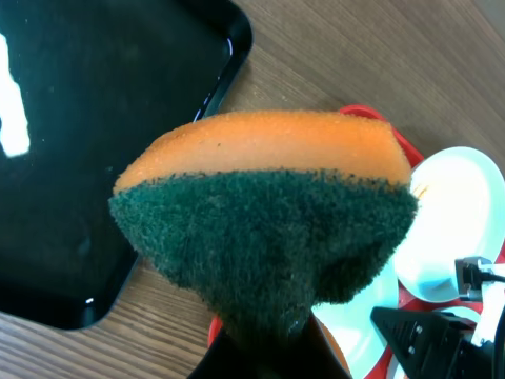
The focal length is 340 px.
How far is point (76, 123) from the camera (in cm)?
25.6
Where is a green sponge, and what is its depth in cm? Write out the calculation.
Pixel: (276, 240)
Edges: (261, 170), (270, 344)
Size in the image = sqrt((270 - 261)^2 + (344 - 170)^2) = 174 px
Actual size ≈ 3.4 cm
Distance from the camera = focal length * actual size / size in the image = 340 * 3.4 / 174 = 6.6 cm
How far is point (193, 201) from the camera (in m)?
0.067
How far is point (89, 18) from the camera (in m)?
0.257
